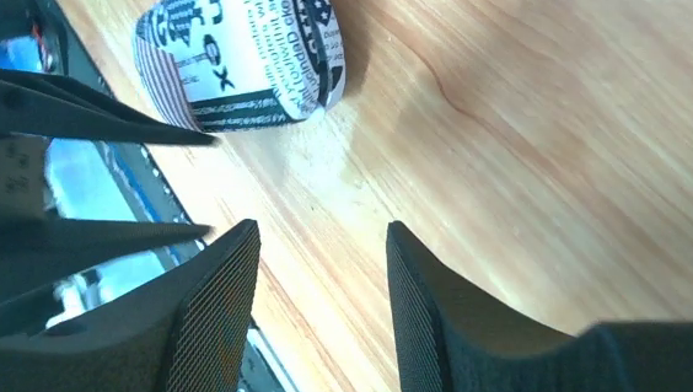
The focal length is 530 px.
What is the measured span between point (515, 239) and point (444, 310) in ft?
0.27

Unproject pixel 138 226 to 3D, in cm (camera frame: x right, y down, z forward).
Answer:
(-9.1, 1.3, 23.1)

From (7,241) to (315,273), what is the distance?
0.13 metres

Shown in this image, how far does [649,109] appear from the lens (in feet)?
0.38

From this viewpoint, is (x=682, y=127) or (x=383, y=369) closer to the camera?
(x=682, y=127)

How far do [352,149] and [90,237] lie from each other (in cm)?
11.1

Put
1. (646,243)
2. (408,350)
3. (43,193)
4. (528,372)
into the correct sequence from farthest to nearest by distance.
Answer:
(43,193)
(646,243)
(408,350)
(528,372)

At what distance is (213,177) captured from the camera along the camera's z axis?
0.33 meters

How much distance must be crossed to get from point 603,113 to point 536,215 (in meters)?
0.04

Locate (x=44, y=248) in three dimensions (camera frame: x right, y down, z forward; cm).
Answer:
(-11.1, 1.9, 19.4)

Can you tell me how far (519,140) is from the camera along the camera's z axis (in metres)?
0.14

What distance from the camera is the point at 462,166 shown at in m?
0.16

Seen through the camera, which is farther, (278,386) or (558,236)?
(278,386)

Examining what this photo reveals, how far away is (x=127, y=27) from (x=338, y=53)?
258 mm

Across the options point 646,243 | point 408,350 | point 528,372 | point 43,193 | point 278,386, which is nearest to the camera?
point 528,372

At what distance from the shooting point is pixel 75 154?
27.27 inches

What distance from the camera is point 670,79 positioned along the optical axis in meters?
0.11

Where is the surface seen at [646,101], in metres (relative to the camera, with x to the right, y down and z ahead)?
(0.066, -0.021, 0.114)

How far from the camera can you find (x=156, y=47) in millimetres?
218

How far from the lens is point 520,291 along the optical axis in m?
0.16

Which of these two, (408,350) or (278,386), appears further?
(278,386)

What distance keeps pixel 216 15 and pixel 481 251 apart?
11.6 centimetres

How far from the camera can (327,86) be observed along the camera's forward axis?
173 mm
